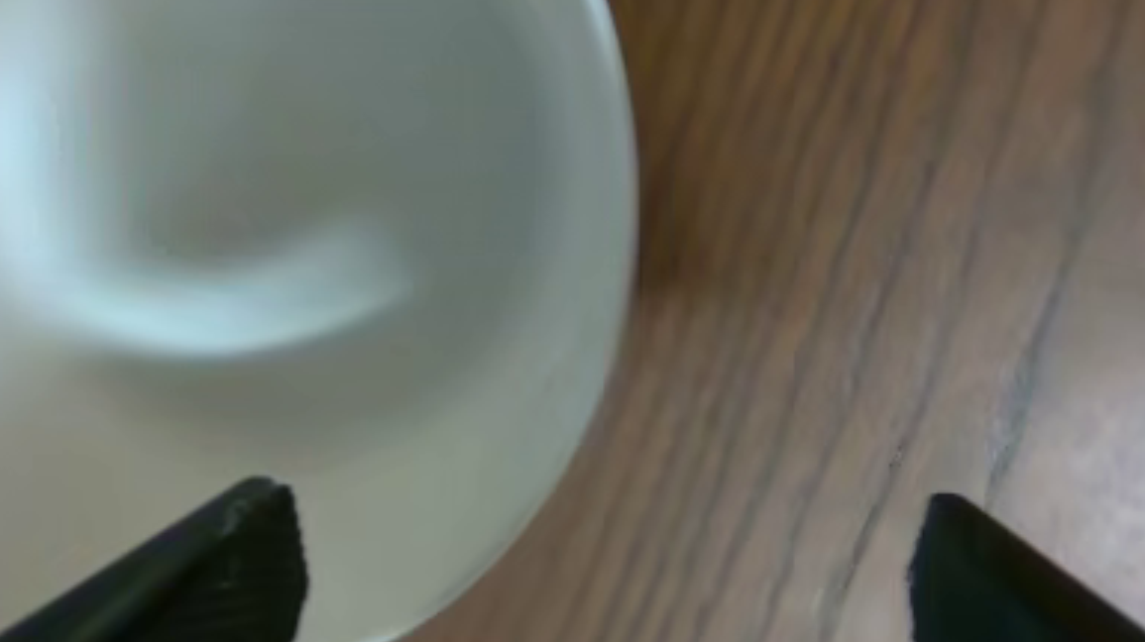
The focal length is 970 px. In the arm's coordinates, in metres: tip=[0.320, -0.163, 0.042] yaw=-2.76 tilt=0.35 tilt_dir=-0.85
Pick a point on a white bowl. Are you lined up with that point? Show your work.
White bowl: pixel (144, 176)
Where the gripper would land: (639, 409)
Gap right in the image ~ -0.076 m
Gap up in the image ~ 0.035 m
Image right, in the arm's axes = (cos(yaw), sin(yaw)) = (cos(-2.76), sin(-2.76)) = (-0.928, -0.372)
Image up, in the arm's axes = (-sin(yaw), cos(yaw)) = (0.372, -0.928)
Move = gap right * image right + gap up * image up = -0.076 * (-0.928, -0.372) + 0.035 * (0.372, -0.928) = (0.084, -0.004) m
New position = tip + move = (0.320, -0.163) + (0.084, -0.004) = (0.404, -0.167) m
Distance to move = sqrt(0.084**2 + (-0.004)**2) = 0.084 m
Lined up (within 0.02 m)? 0.084 >= 0.02, so no
